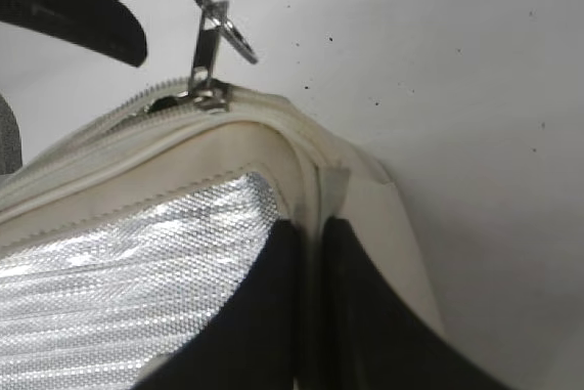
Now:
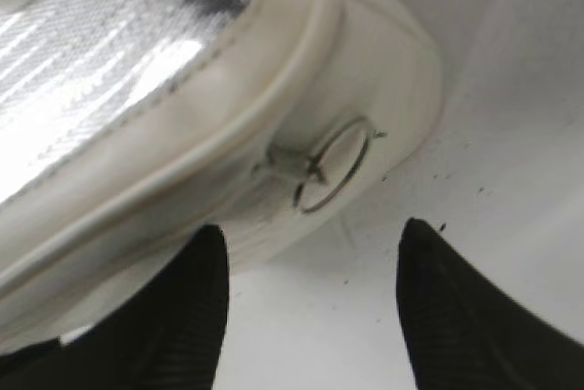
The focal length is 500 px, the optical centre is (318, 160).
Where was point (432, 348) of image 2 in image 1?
on the gripper
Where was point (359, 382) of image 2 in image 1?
out of view
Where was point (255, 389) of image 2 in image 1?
out of view
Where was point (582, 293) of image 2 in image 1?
out of view
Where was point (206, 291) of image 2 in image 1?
on the gripper
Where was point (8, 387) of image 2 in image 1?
on the gripper
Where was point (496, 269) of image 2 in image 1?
out of view
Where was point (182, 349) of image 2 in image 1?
on the gripper
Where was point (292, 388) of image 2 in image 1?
out of view
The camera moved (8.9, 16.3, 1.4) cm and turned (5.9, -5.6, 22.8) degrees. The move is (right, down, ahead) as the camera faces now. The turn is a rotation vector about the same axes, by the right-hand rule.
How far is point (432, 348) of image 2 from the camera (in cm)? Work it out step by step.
In image 1: it moves with the camera, so can't triangulate
Depth ≈ 9.5 cm
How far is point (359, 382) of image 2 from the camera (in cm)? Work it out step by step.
In image 1: out of view, so can't triangulate
Depth ≈ 20.6 cm
